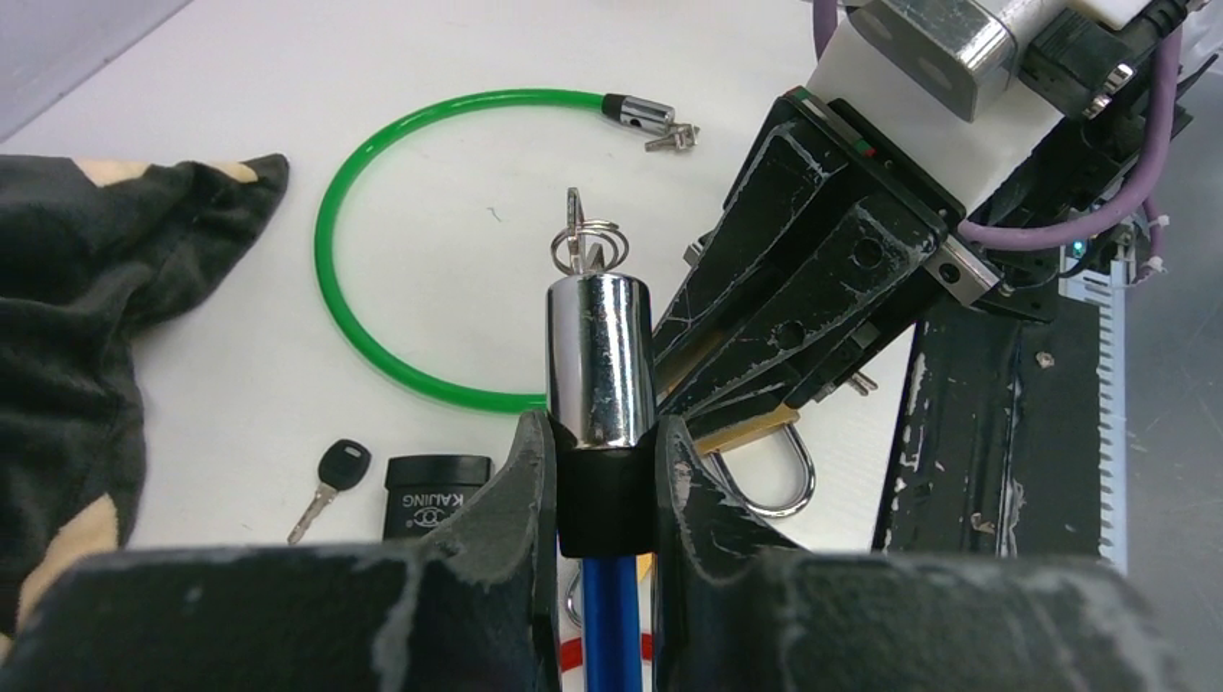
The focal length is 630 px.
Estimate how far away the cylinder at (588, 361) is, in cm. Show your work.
Actual size ≈ 2.2 cm
Endpoints: (549, 364), (651, 358)
Size in the image = √((651 − 549)² + (364 − 358)²) = 102 px
Depth = focal length × actual size ÷ size in the image = 630 × 2.2 ÷ 102 = 13.6 cm
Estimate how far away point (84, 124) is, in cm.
50.2
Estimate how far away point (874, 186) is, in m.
0.164
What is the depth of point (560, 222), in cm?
45.9
